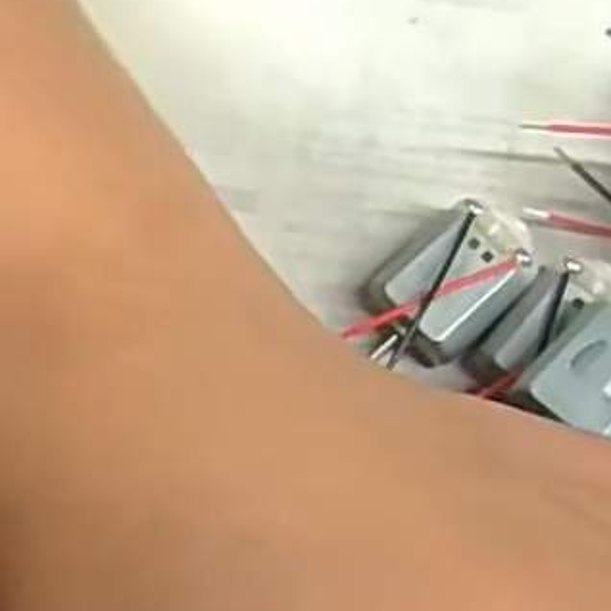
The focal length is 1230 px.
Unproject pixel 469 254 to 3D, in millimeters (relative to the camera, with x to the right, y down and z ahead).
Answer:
(28, -9, 207)

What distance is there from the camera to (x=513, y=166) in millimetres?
226

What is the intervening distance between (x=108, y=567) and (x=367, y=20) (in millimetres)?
141

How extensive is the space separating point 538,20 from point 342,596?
0.146m

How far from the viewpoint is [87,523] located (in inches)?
4.84

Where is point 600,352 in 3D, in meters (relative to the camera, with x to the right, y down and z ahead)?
(0.045, 0.007, 0.185)

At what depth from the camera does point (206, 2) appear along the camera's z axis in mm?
238

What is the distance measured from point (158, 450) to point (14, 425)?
0.049 feet

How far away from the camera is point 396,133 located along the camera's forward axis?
22.8 centimetres

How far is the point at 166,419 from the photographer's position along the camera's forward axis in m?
0.129

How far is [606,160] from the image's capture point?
0.226 m

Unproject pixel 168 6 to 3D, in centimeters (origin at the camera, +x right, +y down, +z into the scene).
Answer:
(-2.6, -5.7, 23.9)

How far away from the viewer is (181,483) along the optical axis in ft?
0.412

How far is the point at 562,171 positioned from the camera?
0.225m

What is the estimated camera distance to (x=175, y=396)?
13.0 cm

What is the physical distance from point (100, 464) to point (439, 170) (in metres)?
0.118
